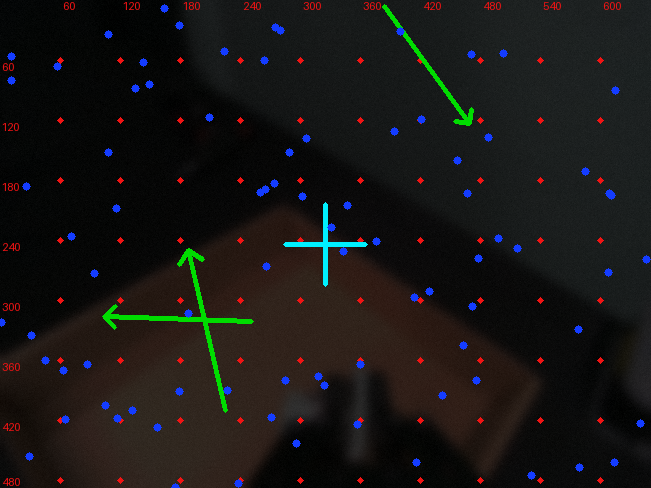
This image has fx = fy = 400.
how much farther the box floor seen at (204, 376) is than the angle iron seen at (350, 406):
8.9 centimetres
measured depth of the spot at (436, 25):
55.5 centimetres
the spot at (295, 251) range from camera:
31.5 centimetres
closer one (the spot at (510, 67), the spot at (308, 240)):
the spot at (308, 240)
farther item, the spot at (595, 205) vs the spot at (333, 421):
the spot at (595, 205)
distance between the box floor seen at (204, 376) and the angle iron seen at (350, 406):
12.2 centimetres
